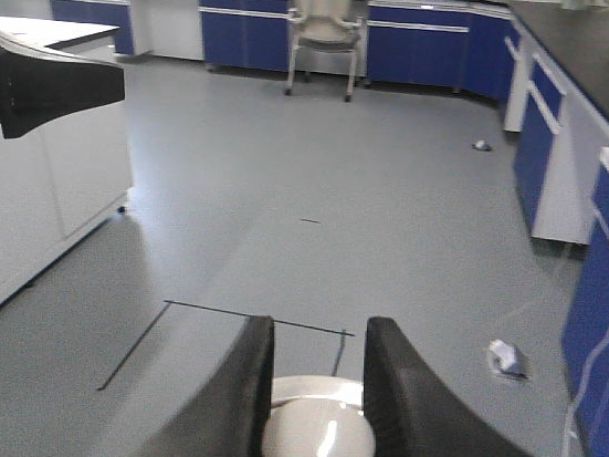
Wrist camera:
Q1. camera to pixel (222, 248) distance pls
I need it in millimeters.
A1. Roughly 2179 millimeters

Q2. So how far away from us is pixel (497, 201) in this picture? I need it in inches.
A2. Roughly 104.6 inches

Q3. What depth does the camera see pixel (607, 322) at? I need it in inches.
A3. Roughly 48.7 inches

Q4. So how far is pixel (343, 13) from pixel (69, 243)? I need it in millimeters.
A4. Roughly 2776 millimeters

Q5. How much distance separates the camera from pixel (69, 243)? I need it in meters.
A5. Roughly 2.051 meters

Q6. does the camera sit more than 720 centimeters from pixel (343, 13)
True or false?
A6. False

